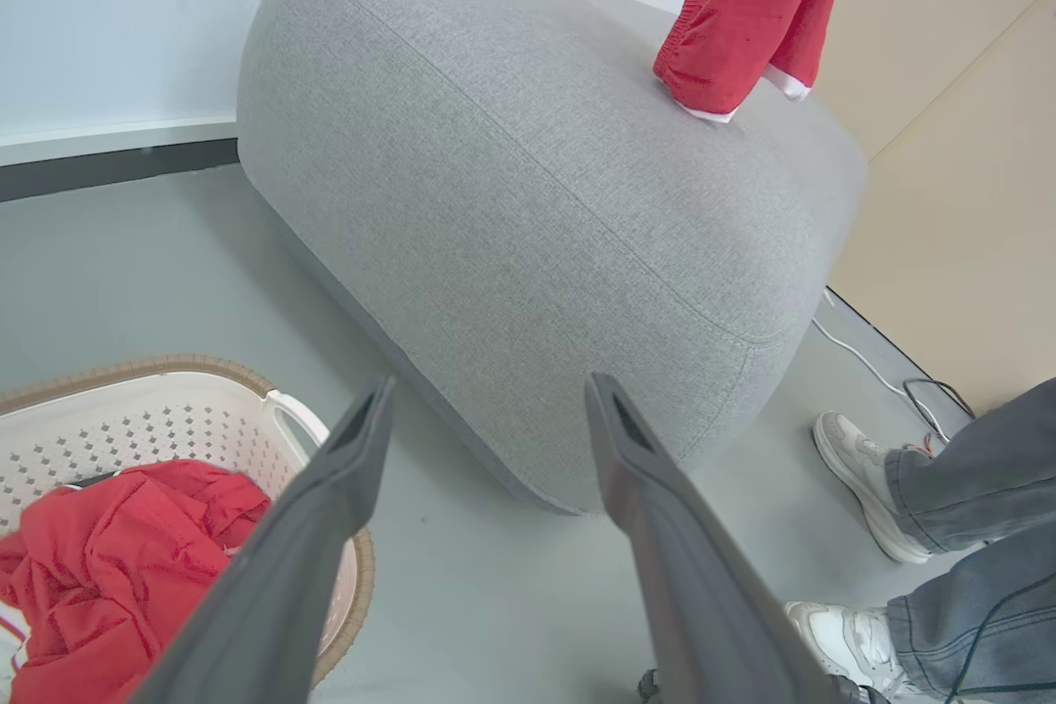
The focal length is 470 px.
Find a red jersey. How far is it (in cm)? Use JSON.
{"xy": [726, 49], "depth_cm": 36.3}
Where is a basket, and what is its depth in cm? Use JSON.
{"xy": [56, 430], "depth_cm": 28.8}
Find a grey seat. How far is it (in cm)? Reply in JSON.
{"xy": [546, 243], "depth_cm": 32.5}
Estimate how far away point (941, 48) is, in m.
1.073
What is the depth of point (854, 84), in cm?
122.4
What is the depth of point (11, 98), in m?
0.411
